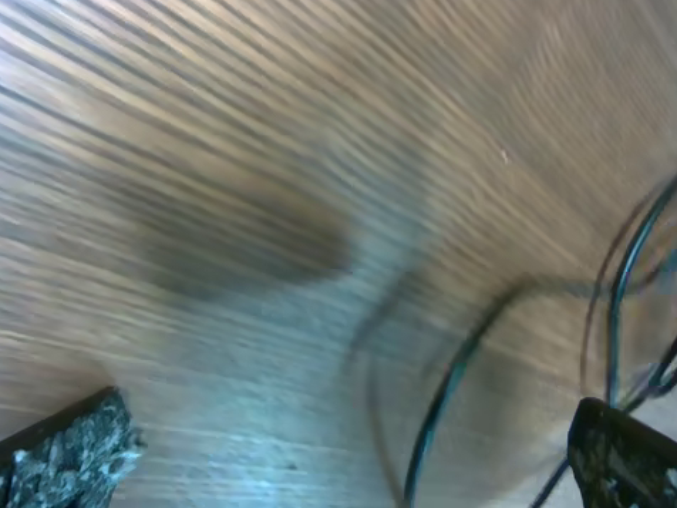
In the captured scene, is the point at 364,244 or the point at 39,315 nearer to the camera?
the point at 39,315

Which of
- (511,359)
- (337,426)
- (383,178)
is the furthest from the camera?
(511,359)

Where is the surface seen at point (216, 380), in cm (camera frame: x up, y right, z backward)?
(-2.9, -2.8, -10.8)

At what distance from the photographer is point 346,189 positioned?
10.6cm

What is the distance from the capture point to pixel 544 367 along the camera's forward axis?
16.9 centimetres

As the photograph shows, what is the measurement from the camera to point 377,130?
10.4cm

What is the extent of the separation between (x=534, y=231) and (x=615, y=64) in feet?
0.174

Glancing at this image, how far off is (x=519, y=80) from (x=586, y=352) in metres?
0.116

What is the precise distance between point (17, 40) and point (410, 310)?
0.101m

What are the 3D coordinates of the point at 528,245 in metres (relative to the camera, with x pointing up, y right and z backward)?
(0.003, 0.059, -0.141)

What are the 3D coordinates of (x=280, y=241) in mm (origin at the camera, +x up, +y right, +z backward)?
(3, -13, -103)

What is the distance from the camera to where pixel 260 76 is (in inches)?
3.51

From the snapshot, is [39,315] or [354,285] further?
[354,285]

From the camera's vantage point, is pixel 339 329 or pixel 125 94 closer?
pixel 125 94

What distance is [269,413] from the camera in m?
0.118

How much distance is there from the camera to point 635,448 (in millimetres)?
73

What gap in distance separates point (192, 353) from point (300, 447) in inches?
1.78

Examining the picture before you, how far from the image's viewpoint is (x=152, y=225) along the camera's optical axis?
3.54 inches

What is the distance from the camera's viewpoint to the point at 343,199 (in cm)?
10.6

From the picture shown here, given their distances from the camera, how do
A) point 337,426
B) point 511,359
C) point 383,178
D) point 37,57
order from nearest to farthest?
point 37,57 → point 383,178 → point 337,426 → point 511,359

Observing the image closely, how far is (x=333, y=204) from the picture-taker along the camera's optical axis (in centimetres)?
10.6

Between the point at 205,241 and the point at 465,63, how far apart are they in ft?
0.238

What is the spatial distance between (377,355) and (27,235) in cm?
8.6
